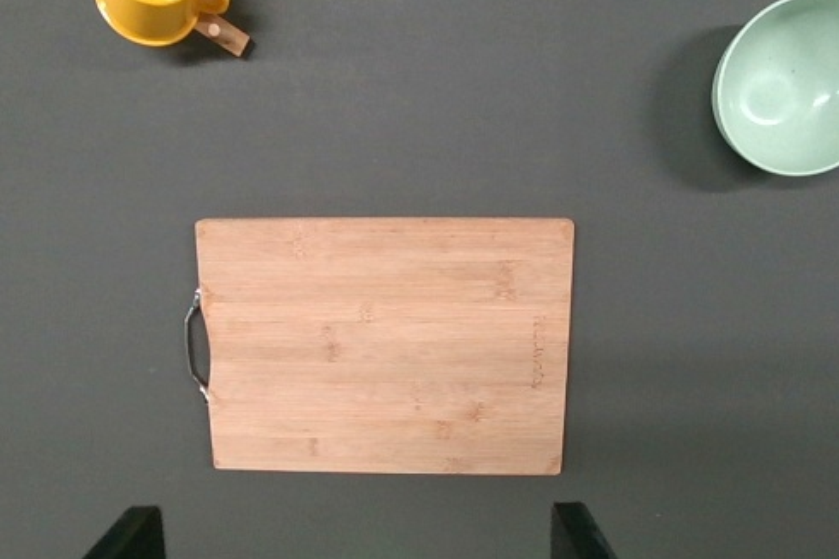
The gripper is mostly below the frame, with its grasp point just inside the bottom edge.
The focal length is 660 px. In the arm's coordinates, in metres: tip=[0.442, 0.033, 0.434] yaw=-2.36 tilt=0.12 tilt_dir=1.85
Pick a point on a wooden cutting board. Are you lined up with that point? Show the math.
Wooden cutting board: pixel (381, 346)
Spot straight below the gripper: (417, 273)
Error right in the image ~ -0.034 m
Error up in the image ~ -0.067 m
Image right, in the arm's axes = (cos(yaw), sin(yaw)) = (cos(-2.36), sin(-2.36)) = (-0.710, -0.704)
Image up, in the arm's axes = (-sin(yaw), cos(yaw)) = (0.704, -0.710)
Move = error right * image right + error up * image up = -0.034 * (-0.710, -0.704) + (-0.067) * (0.704, -0.710) = (-0.023, 0.072) m
Target = tip + move = (0.442, 0.033) + (-0.023, 0.072) = (0.419, 0.105) m
Length of the move = sqrt((-0.023)**2 + 0.072**2) = 0.076 m
Lined up (within 0.02 m)? 0.076 >= 0.02, so no
